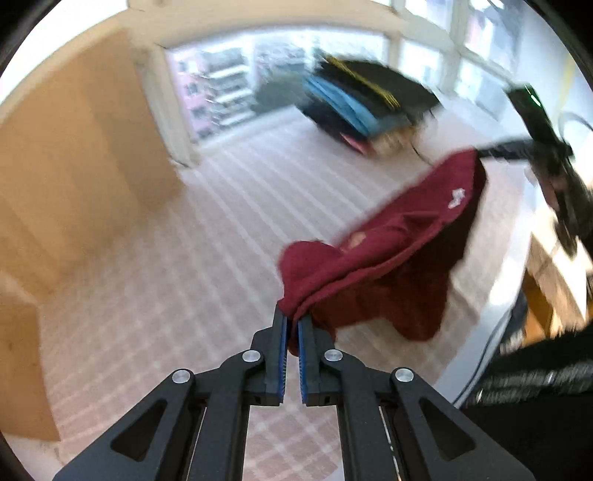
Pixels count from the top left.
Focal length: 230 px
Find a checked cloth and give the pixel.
<185, 296>
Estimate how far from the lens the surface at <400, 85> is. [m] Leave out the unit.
0.414
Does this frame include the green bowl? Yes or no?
no
